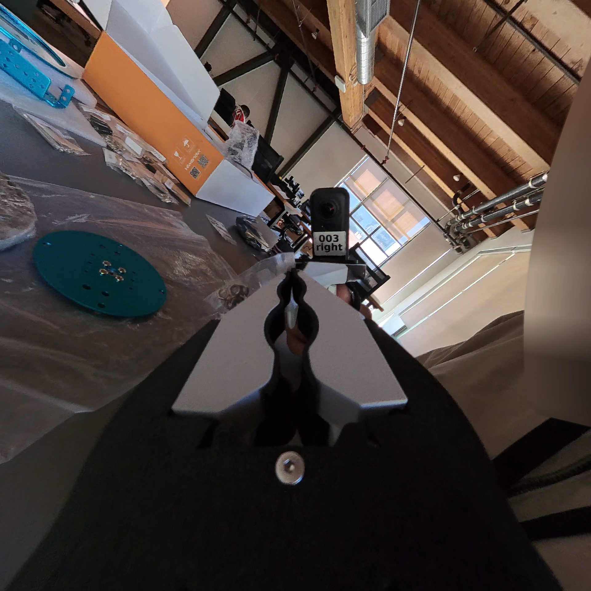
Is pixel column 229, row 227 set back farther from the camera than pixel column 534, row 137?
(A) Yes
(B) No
B
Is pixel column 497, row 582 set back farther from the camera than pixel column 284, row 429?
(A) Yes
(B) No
B
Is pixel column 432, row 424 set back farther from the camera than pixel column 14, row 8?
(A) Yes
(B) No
B
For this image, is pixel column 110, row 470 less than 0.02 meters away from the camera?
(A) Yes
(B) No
B
